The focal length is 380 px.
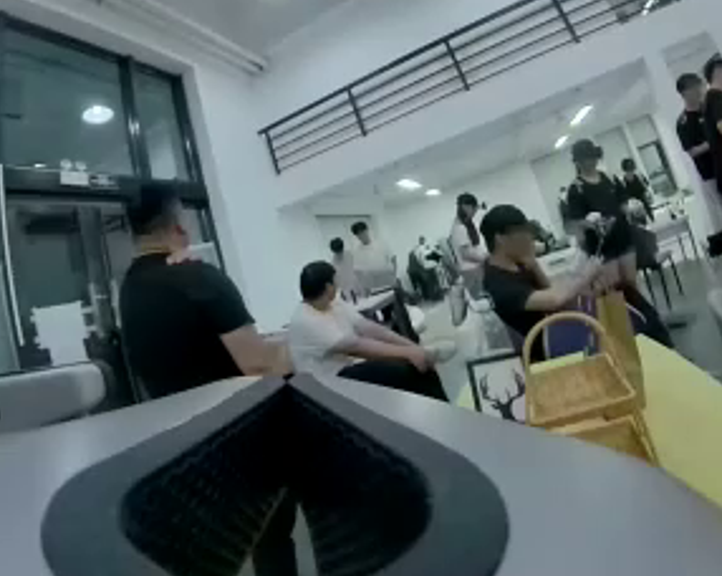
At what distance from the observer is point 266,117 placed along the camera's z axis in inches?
203.56

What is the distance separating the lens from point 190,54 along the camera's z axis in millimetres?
4015

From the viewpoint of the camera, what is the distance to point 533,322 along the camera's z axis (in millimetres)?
1757

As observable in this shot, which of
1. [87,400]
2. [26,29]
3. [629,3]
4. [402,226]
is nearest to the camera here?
[87,400]

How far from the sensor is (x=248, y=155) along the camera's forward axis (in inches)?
190.78

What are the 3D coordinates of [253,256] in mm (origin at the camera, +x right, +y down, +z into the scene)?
(-1324, -364, 4637)

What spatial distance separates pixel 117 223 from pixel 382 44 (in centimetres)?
397.6

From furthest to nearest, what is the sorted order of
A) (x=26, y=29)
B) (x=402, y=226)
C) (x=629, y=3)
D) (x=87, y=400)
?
(x=402, y=226) > (x=629, y=3) > (x=26, y=29) > (x=87, y=400)

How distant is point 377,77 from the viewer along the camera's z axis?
14.750 ft

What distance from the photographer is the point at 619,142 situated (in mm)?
6986

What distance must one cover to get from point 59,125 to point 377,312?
3858mm

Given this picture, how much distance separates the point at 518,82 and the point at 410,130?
1401 millimetres

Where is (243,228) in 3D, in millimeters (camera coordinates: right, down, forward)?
(-1447, -704, 4554)

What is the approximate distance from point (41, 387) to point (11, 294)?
10.667 feet

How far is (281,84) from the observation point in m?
4.990

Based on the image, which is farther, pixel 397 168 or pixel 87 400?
pixel 397 168

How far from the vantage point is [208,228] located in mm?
4546

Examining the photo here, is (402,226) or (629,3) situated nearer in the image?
(629,3)

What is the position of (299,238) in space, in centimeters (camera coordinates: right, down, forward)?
(-90.5, -70.8, 557.8)

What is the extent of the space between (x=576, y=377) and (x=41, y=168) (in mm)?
3772

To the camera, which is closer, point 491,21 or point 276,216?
point 491,21

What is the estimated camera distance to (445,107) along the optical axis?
13.892ft

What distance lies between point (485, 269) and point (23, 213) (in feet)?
11.398
